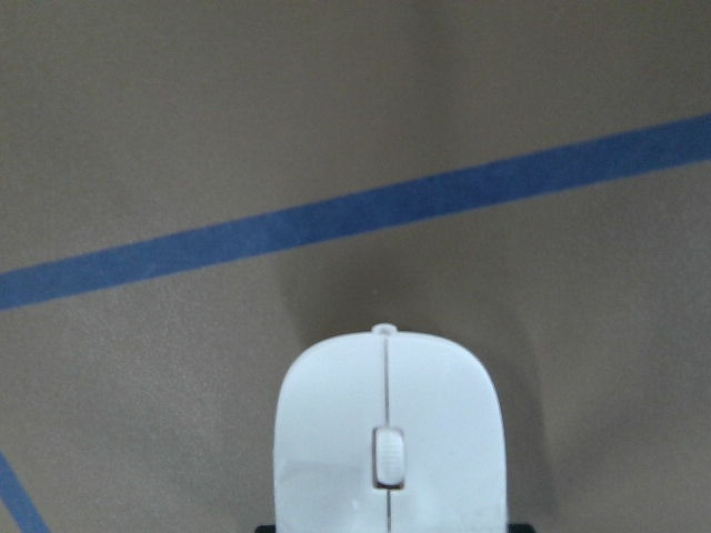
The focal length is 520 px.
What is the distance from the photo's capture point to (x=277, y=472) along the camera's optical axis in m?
0.12

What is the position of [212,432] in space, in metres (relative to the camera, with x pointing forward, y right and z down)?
(0.150, -0.041, 0.048)

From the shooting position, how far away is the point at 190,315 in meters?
0.14

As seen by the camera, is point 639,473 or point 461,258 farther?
point 639,473

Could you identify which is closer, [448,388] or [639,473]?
[448,388]

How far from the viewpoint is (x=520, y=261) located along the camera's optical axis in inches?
4.91

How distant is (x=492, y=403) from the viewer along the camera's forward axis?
0.395ft

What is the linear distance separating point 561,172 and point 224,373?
100 millimetres

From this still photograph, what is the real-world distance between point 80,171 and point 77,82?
0.80 inches

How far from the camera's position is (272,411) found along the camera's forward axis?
0.14 meters

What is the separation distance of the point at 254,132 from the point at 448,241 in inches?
2.04

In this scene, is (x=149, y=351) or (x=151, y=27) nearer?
(x=151, y=27)

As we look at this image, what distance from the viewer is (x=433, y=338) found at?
0.12 m

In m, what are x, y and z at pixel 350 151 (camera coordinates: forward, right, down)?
(0.118, -0.001, -0.027)

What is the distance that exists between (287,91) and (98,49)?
0.04 m

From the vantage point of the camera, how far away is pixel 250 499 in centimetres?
15.8

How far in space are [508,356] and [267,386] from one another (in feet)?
0.21

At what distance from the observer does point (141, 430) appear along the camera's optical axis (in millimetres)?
151

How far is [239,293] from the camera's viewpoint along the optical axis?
5.22 inches

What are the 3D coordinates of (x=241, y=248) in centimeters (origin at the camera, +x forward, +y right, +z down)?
(12.8, -2.8, -0.5)

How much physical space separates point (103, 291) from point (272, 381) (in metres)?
0.05
